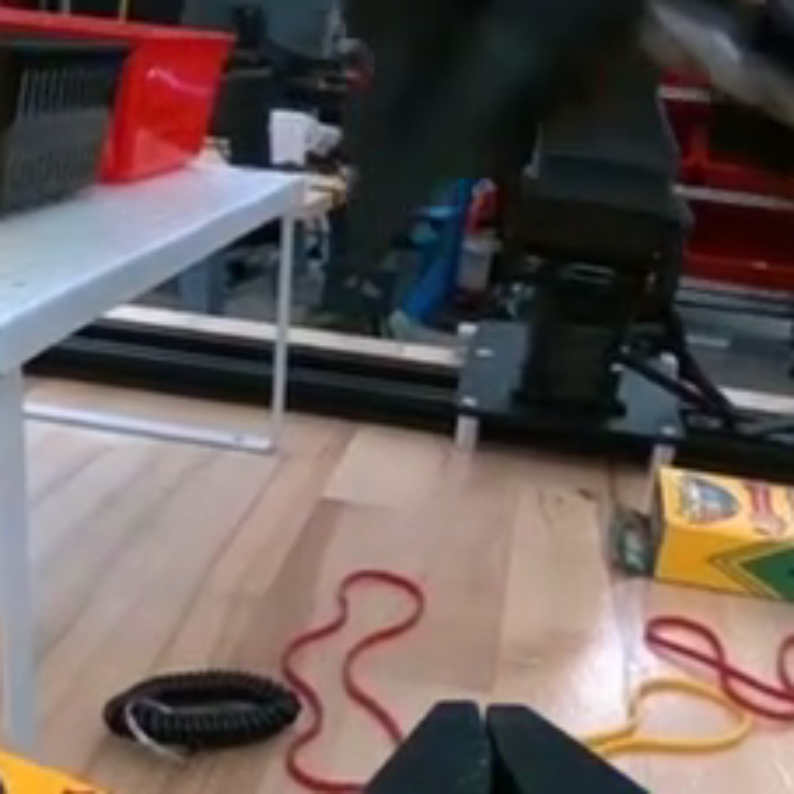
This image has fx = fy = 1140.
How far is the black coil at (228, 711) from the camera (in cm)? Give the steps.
Actual size ≈ 5.9 cm
Edges: (106, 711), (299, 711)
Size in the image = 299 − 106 = 193 px
Distance = focal length × actual size ÷ size in the image = 1140 × 5.9 ÷ 193 = 34.8 cm
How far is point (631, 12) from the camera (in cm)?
25.8
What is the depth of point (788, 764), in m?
0.37
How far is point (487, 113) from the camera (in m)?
0.26
